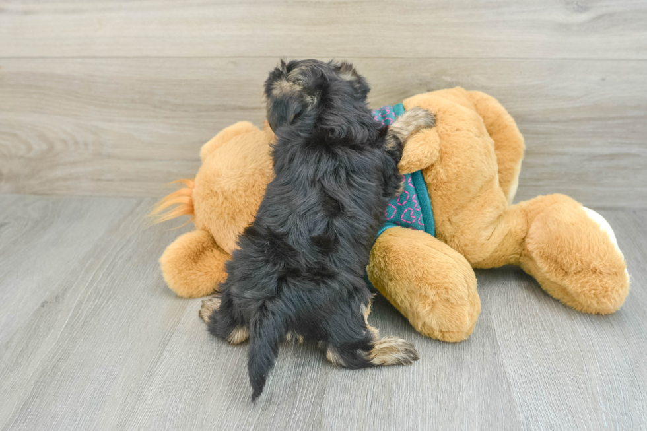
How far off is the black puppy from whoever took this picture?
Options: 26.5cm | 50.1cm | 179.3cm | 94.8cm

50.1cm

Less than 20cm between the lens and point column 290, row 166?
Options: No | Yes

No

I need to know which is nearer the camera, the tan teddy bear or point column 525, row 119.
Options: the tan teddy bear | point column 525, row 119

the tan teddy bear

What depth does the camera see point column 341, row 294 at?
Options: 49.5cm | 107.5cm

49.5cm

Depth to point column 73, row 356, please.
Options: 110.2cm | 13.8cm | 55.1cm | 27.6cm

55.1cm

